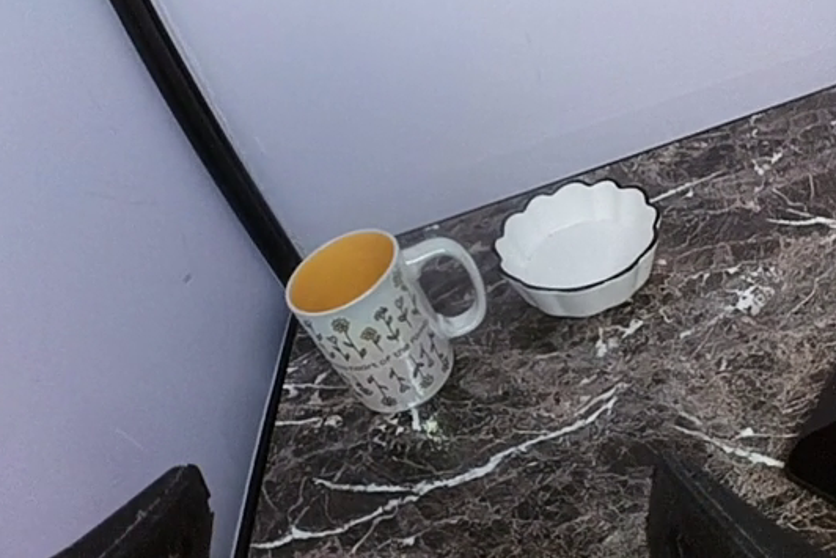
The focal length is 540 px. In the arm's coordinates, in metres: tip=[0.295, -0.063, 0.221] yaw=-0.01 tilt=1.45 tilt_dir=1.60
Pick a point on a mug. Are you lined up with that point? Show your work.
Mug: pixel (387, 337)
Where the gripper would land if lowered straight down: below the image
Gap right in the image ~ -0.081 m
Gap up in the image ~ 0.207 m
Image right, in the arm's axes = (cos(yaw), sin(yaw)) = (cos(-0.01), sin(-0.01)) = (1.000, -0.010)
Image up, in the arm's axes = (-sin(yaw), cos(yaw)) = (0.010, 1.000)
Move = gap right * image right + gap up * image up = -0.081 * (1.000, -0.010) + 0.207 * (0.010, 1.000) = (-0.079, 0.208) m
Goal = tip + move = (0.295, -0.063) + (-0.079, 0.208) = (0.216, 0.145) m
Distance to move = sqrt((-0.079)**2 + 0.208**2) = 0.222 m
Lined up (within 0.02 m)? 0.222 >= 0.02, so no
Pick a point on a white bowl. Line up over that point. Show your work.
White bowl: pixel (575, 252)
Where the gripper would land if lowered straight down: below the image
Gap right in the image ~ 0.061 m
Gap up in the image ~ 0.322 m
Image right, in the arm's axes = (cos(yaw), sin(yaw)) = (cos(-0.01), sin(-0.01)) = (1.000, -0.010)
Image up, in the arm's axes = (-sin(yaw), cos(yaw)) = (0.010, 1.000)
Move = gap right * image right + gap up * image up = 0.061 * (1.000, -0.010) + 0.322 * (0.010, 1.000) = (0.064, 0.321) m
Goal = tip + move = (0.295, -0.063) + (0.064, 0.321) = (0.359, 0.258) m
Distance to move = sqrt(0.064**2 + 0.321**2) = 0.327 m
Lined up already (within 0.02 m)? 0.327 >= 0.02, so no
